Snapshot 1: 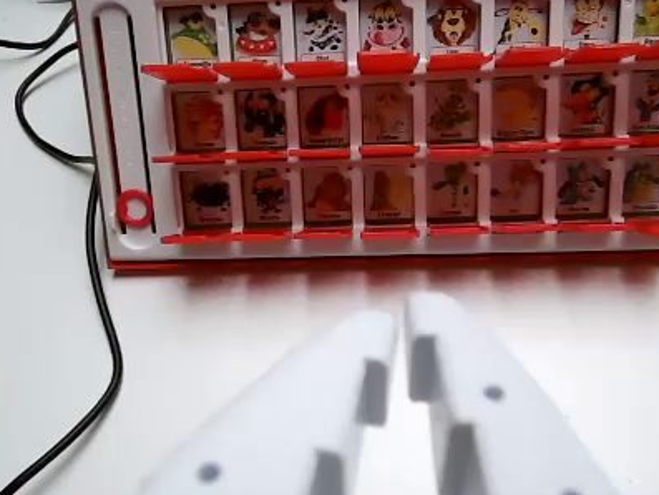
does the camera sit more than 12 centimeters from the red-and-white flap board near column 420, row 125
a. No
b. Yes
b. Yes

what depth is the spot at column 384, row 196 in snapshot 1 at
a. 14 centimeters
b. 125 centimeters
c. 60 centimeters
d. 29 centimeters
d. 29 centimeters

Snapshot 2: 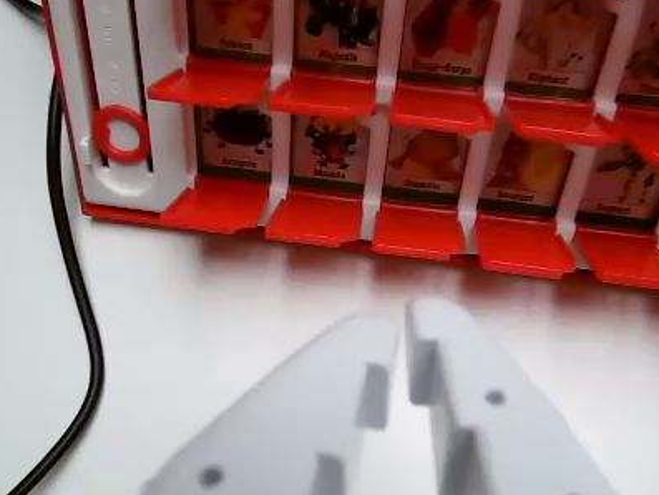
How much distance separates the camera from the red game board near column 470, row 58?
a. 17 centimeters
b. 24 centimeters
a. 17 centimeters

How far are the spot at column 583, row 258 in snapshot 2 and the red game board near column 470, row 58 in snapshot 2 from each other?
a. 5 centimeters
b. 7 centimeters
b. 7 centimeters

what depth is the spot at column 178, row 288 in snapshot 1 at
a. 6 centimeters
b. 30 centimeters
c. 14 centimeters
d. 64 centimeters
b. 30 centimeters

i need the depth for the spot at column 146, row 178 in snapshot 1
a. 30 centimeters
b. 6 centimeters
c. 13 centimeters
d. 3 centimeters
a. 30 centimeters

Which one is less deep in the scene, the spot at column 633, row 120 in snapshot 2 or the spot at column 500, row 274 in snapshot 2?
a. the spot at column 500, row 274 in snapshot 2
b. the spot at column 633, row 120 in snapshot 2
b. the spot at column 633, row 120 in snapshot 2

